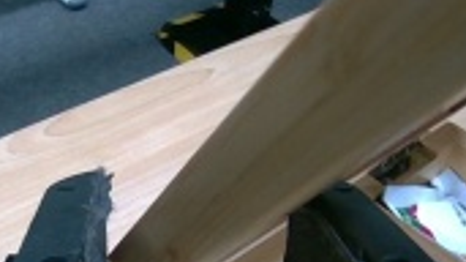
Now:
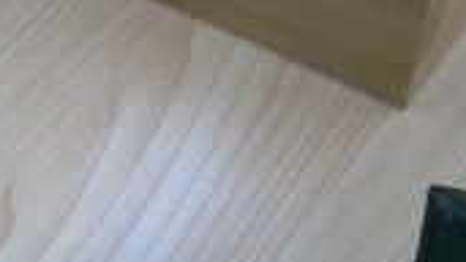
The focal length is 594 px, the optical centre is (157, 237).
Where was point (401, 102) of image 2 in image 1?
out of view
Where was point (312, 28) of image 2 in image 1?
out of view
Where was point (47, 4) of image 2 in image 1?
out of view
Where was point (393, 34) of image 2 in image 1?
out of view
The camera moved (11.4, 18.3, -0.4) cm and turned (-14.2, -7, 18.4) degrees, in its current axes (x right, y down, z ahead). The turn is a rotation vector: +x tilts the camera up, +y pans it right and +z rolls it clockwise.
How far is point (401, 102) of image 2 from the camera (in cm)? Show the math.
Match in image 1: out of view, so can't triangulate
Depth ≈ 16.9 cm
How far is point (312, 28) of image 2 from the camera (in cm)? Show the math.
Match in image 1: out of view, so can't triangulate
Depth ≈ 16.9 cm
